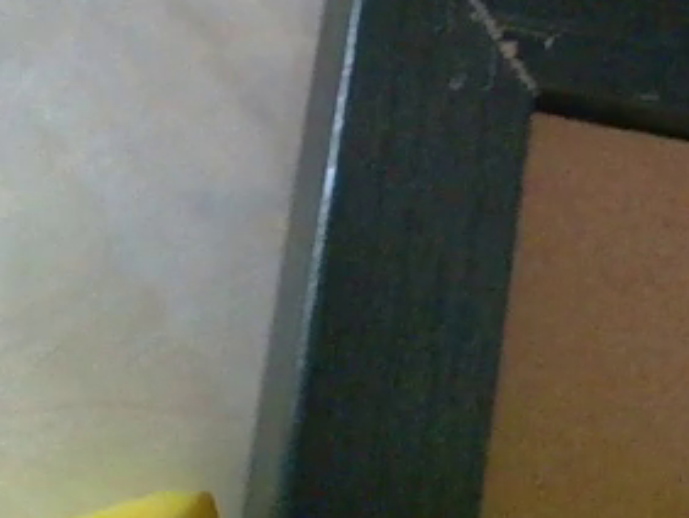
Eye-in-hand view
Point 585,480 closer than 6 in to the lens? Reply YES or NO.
YES

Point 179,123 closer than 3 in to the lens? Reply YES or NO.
NO

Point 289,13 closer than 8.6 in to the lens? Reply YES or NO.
YES

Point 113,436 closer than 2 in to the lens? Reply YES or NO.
NO

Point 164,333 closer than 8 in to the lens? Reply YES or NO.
YES

